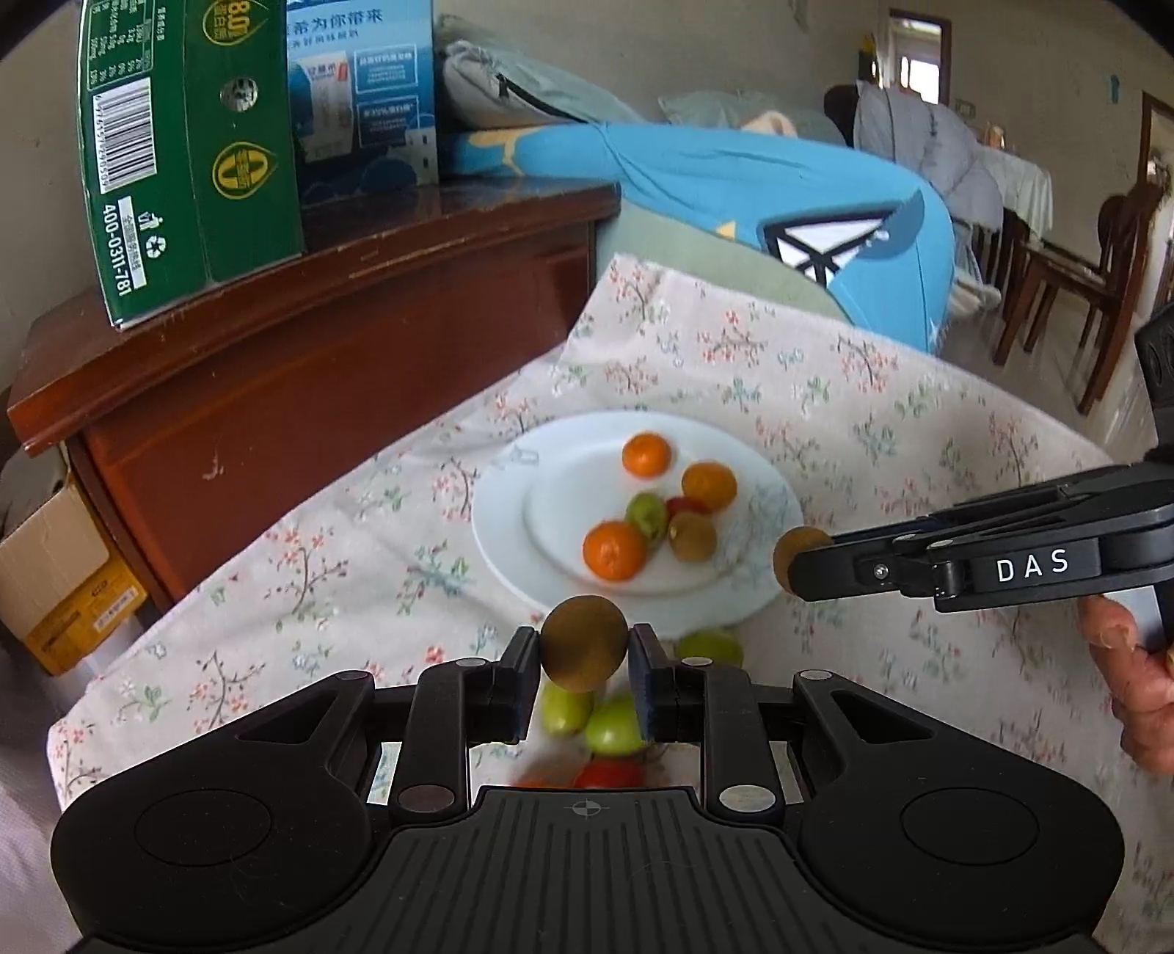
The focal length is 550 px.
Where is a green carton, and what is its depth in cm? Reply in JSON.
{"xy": [185, 140], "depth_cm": 16.0}
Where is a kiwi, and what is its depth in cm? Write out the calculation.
Location: (585, 630)
Endpoints: (584, 595), (584, 692)
Span in pixels = 692 - 595 = 97 px
Real span ~ 2.7 cm
Distance = focal length * real span / span in pixels = 550 * 2.7 / 97 = 15.3 cm
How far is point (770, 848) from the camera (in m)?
0.051
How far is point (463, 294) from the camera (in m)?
0.373
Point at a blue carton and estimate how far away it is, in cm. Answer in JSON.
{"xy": [389, 84], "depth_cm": 40.0}
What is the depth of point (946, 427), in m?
0.385
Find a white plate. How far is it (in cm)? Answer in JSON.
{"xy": [560, 478], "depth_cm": 36.5}
